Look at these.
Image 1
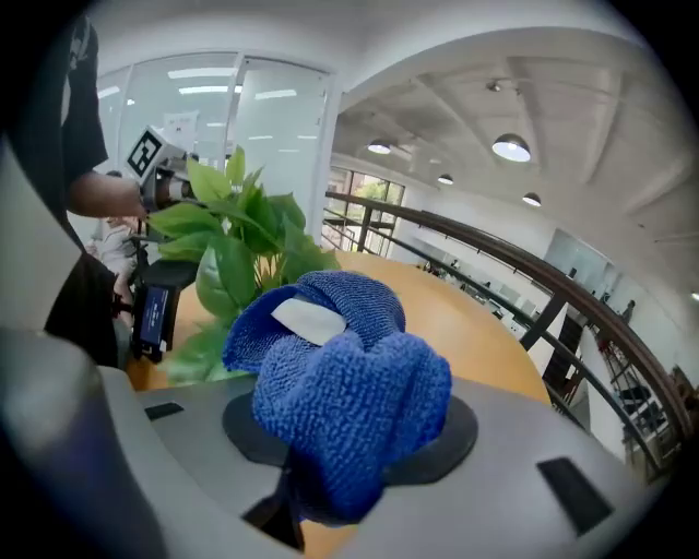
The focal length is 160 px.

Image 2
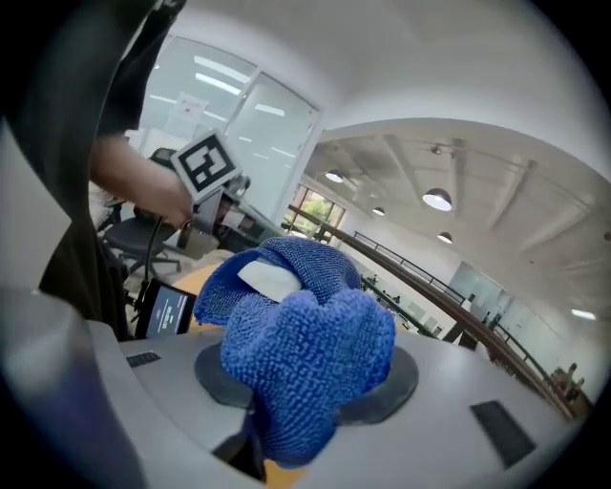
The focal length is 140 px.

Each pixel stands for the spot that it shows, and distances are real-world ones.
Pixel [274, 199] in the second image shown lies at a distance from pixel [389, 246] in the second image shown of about 5.9 metres.
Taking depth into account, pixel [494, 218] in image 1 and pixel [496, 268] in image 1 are 1.7 metres apart.
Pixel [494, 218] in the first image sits 4.3 metres from the camera.
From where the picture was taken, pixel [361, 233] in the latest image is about 7.3 metres away.
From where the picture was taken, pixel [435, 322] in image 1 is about 0.4 metres away.
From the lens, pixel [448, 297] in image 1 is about 0.6 metres away.
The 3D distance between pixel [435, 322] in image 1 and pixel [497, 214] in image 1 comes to 6.3 metres.
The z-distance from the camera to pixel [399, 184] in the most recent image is 4.6 metres.
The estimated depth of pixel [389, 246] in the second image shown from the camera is 6.0 metres.
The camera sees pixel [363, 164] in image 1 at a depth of 4.5 metres.
